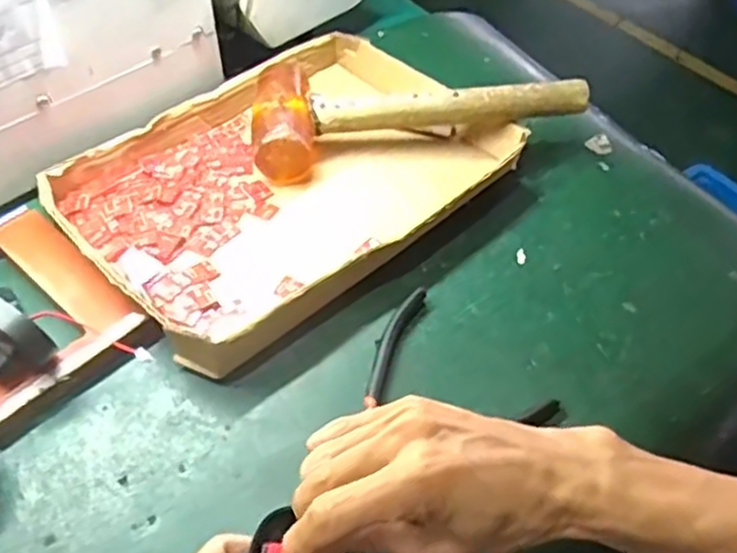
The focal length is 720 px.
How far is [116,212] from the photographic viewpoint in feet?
1.790

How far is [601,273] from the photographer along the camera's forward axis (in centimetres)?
53.7

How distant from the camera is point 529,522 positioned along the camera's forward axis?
32.2 cm

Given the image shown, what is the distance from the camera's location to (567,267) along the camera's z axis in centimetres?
54.2

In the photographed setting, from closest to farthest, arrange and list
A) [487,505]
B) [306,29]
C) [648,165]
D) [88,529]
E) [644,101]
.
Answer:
[487,505] < [88,529] < [648,165] < [306,29] < [644,101]

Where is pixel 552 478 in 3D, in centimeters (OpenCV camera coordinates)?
(8.5, 9.3, 32.9)

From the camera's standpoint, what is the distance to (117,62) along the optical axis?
0.556 m

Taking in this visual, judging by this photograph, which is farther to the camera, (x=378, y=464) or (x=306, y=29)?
(x=306, y=29)

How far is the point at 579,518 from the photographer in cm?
32.8

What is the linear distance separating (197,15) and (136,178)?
0.143 meters

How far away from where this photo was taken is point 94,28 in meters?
0.527

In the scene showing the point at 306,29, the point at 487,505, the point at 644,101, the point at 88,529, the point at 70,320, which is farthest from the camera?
the point at 644,101

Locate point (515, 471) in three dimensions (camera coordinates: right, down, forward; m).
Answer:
(0.067, 0.088, 0.321)

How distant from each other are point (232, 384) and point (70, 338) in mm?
110

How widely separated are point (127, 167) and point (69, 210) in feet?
0.201

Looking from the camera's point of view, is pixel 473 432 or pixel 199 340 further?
pixel 199 340

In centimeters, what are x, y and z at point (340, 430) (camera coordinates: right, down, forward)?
(-1.5, 7.9, 36.9)

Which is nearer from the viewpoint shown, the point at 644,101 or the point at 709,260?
the point at 709,260

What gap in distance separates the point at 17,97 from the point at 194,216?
0.480 ft

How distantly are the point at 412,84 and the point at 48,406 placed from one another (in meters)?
0.409

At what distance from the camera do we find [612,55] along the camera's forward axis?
7.299 feet

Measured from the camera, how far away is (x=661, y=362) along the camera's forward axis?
48.4cm
